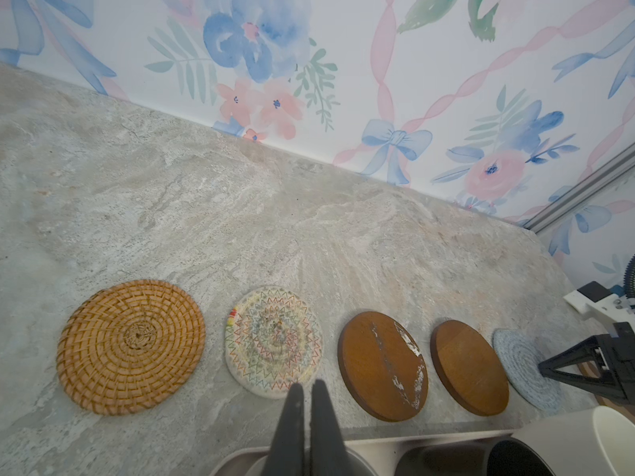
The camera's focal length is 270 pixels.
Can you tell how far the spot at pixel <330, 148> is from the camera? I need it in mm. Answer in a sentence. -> The camera is separated from the spot at pixel <330, 148> by 531 millimetres.
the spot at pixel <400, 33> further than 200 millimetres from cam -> Yes
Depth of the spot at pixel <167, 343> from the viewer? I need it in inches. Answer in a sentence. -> Seen from the camera, the spot at pixel <167, 343> lies at a depth of 8.9 inches.
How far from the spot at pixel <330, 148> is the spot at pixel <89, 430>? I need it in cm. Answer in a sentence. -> The vector from the spot at pixel <89, 430> to the spot at pixel <330, 148> has a length of 49.4 centimetres.
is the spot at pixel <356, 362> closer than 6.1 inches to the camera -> No
